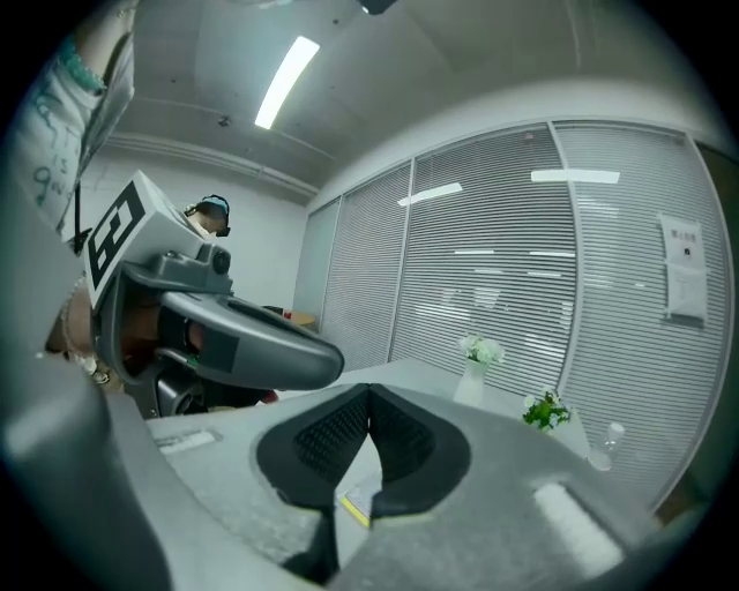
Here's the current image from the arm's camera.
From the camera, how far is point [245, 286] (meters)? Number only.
2.442

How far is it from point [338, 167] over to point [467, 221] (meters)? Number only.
2.327

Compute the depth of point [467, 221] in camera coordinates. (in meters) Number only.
1.009

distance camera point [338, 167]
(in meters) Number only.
2.357

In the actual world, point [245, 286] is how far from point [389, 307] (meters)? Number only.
2.432

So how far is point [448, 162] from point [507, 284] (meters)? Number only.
1.047

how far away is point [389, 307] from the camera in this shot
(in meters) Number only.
1.395

